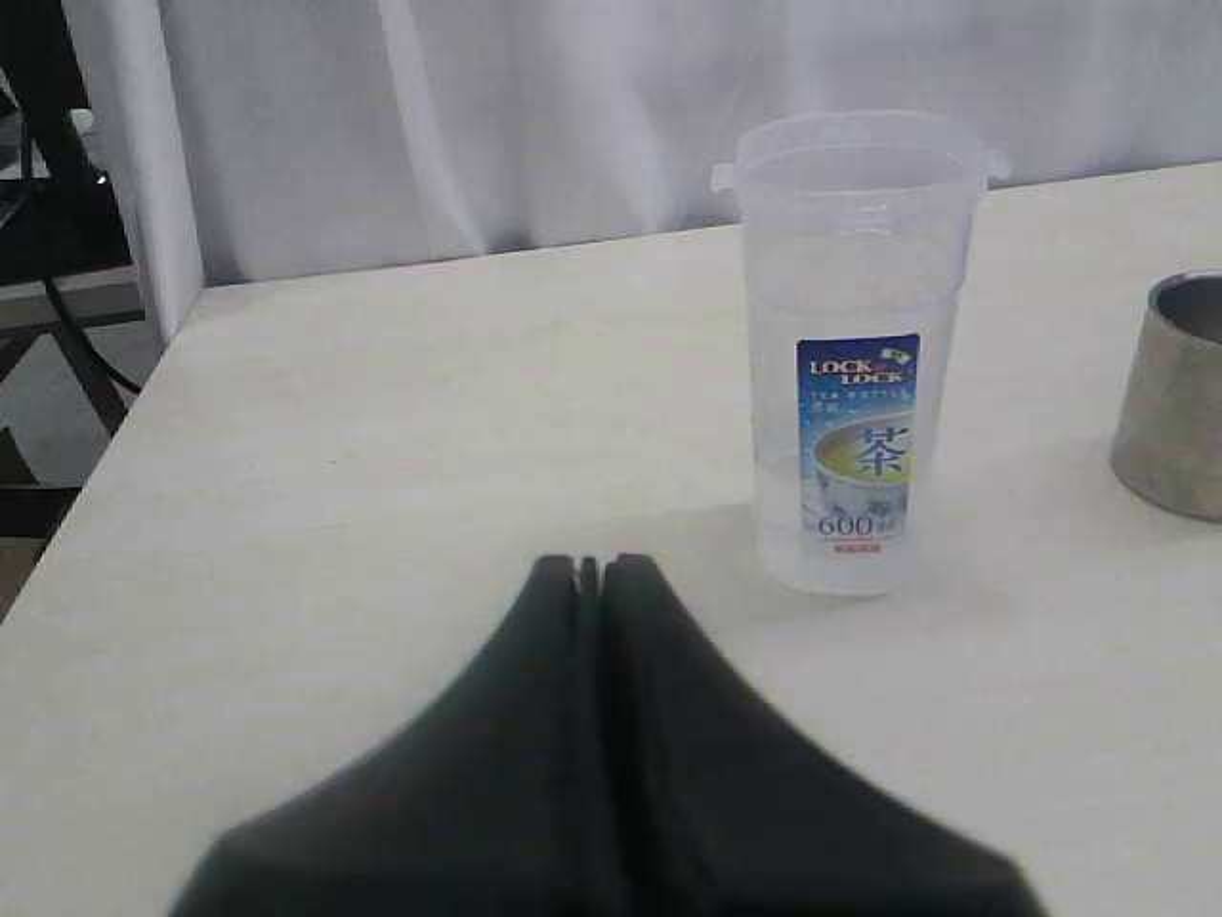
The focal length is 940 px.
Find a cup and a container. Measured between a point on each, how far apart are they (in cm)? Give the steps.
Cup: pixel (1175, 402), depth ~ 36.8 cm
Container: pixel (860, 344), depth ~ 30.0 cm
Offset in the image plane ~ 14.0 cm
Depth offset = 36.8 - 30.0 = 6.8 cm
Straight-line distance = sqrt(offset in the image plane**2 + depth offset**2) = sqrt(14.0**2 + 6.8**2) = 15.6 cm
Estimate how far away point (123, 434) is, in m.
0.517
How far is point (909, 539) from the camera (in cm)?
35.1
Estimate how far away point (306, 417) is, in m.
0.513
